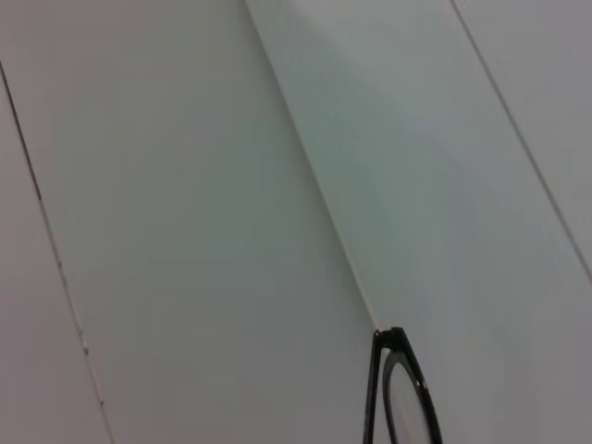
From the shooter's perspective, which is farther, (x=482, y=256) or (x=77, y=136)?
(x=77, y=136)

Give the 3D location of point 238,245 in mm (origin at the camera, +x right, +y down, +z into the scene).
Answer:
(-79, 27, 688)

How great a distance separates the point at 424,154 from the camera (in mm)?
594

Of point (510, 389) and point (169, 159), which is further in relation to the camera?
point (169, 159)

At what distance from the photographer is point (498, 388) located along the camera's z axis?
1.925 feet

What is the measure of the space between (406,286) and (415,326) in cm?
4.9

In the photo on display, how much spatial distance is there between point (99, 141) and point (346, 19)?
1.087ft

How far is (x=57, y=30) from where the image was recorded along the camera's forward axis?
68.6 cm

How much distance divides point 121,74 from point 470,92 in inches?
16.66

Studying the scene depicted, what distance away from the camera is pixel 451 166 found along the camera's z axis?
568 millimetres

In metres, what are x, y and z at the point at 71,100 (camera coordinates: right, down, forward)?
(-0.282, -0.151, 0.693)

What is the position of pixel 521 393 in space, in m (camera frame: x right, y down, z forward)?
(0.221, 0.171, 0.570)

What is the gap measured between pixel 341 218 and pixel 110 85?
1.093 feet

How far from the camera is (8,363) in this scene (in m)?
0.623

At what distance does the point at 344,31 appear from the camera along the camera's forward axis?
0.638 meters

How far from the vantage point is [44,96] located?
0.687 m

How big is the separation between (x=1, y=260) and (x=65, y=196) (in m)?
0.100

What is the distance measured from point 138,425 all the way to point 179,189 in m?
0.279

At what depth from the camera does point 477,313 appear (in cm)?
58.5

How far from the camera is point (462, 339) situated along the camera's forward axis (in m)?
0.606
